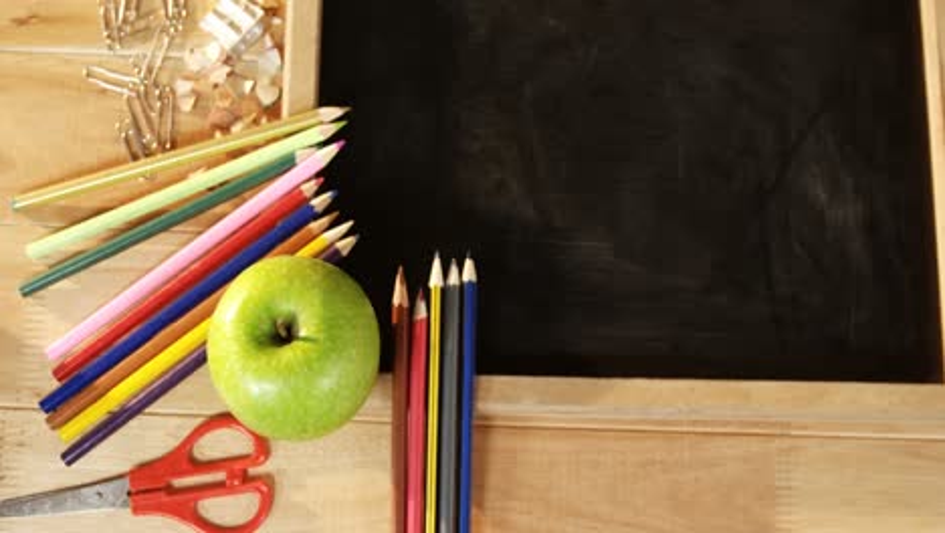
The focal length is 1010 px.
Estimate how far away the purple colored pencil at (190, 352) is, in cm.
69.3
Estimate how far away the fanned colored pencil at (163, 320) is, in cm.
68.7
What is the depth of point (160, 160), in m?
0.713
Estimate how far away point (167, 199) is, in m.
0.706
